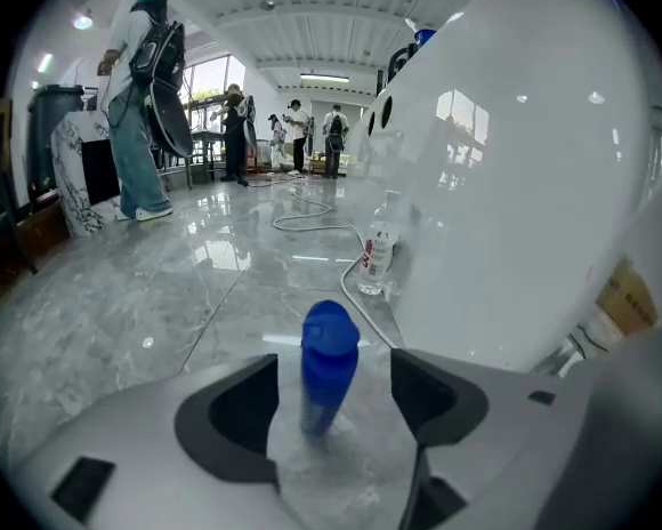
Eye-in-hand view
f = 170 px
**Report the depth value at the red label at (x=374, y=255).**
34.7 centimeters

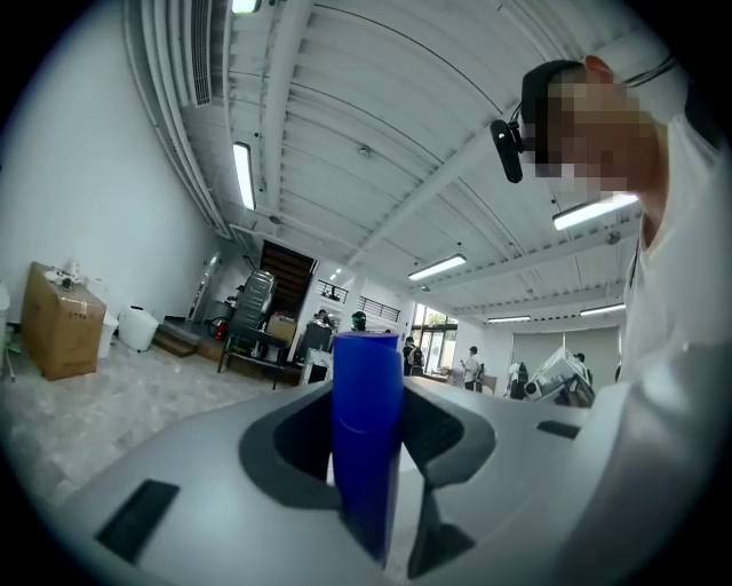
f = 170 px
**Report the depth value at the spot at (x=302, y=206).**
253.2 centimeters

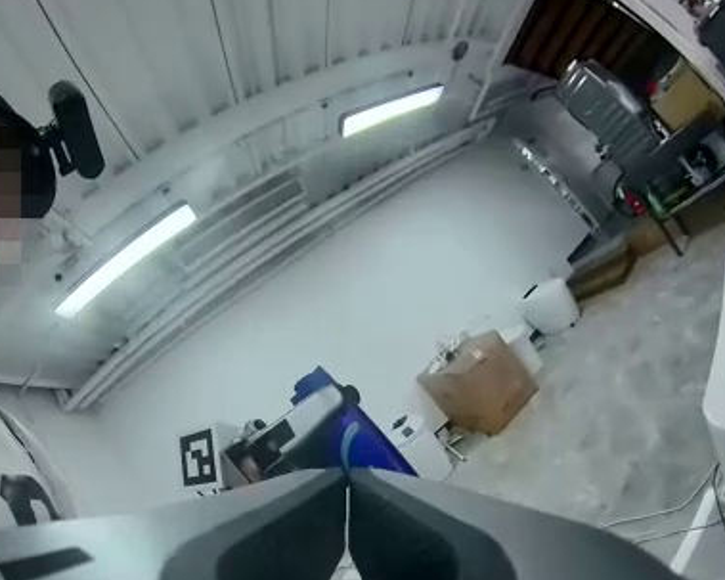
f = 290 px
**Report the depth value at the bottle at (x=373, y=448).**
23.1 centimeters

